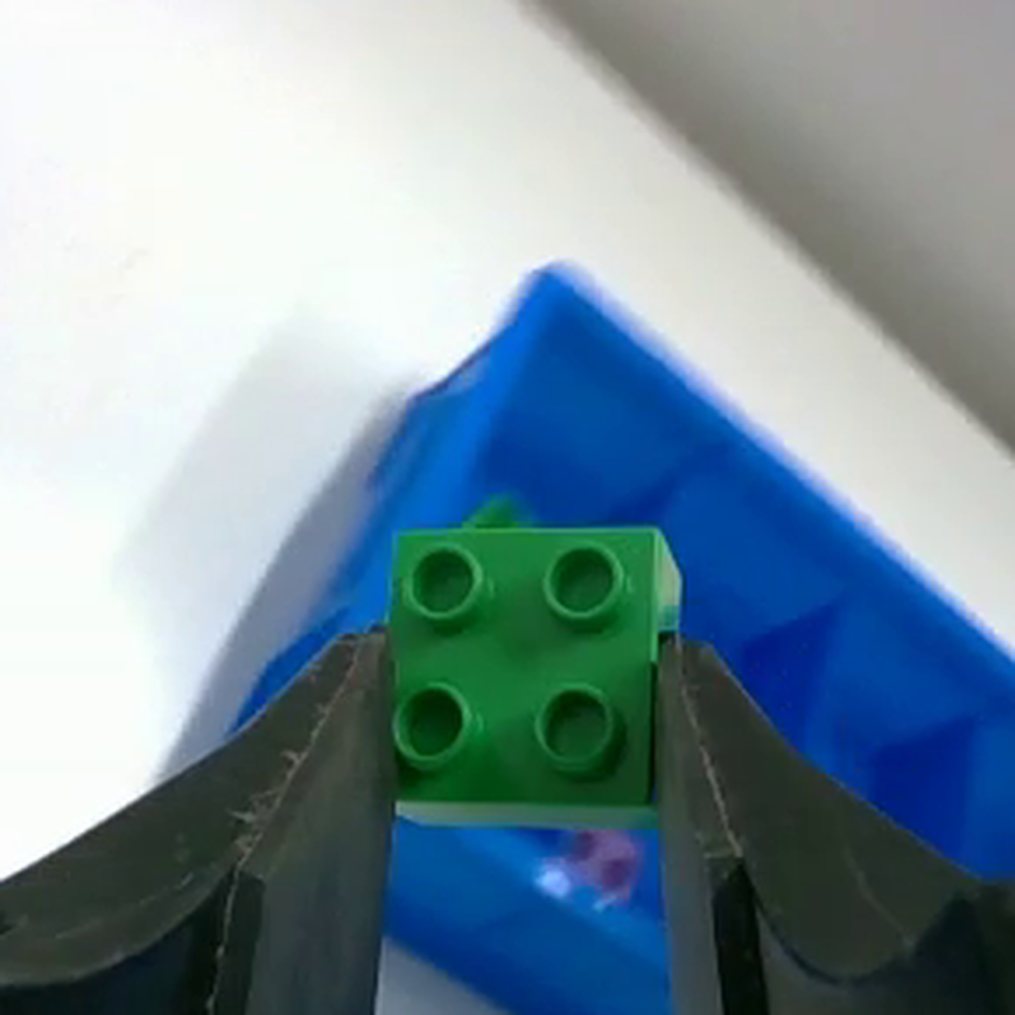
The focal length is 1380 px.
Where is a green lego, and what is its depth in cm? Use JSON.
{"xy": [523, 631], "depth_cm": 15.1}
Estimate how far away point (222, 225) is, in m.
0.482
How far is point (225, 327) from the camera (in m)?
0.465
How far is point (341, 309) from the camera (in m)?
0.502
